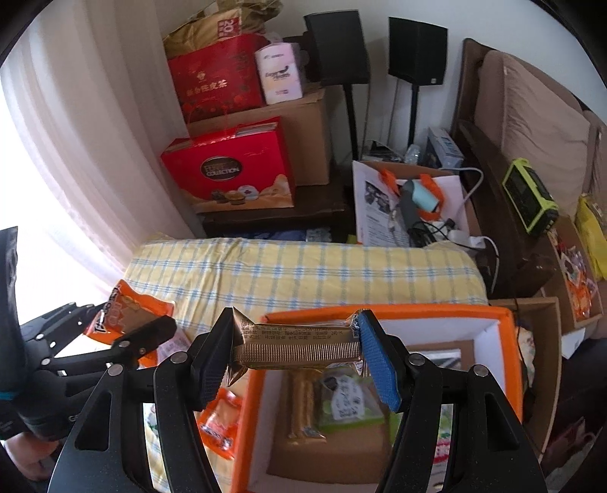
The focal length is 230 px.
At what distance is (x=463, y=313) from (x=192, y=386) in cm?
22.0

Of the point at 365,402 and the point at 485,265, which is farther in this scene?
the point at 485,265

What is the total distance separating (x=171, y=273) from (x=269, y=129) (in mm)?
351

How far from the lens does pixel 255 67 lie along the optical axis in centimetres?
42.5

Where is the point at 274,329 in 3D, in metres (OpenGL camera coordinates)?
(-0.011, -0.038, -0.109)

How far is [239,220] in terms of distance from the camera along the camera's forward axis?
0.65m

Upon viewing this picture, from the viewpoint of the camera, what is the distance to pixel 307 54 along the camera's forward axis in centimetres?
52.4

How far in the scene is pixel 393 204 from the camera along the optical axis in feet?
1.92

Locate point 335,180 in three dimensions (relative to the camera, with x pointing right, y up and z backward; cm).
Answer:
(11.4, 21.8, -68.0)

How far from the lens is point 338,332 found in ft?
0.35

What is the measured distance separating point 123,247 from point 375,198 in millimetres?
599

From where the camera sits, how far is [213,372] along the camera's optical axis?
7.2 centimetres

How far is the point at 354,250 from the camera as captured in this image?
310mm

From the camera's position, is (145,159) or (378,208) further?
(378,208)

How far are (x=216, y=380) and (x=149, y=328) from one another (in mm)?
85

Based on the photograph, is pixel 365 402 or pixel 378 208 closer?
pixel 365 402

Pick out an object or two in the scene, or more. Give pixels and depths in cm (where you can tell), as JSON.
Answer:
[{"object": "red gift box", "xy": [231, 171], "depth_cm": 54.3}, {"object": "gold wrapped bar", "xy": [296, 347], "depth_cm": 10.3}, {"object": "orange-rimmed box", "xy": [508, 341]}]

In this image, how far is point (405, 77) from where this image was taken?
50.8cm
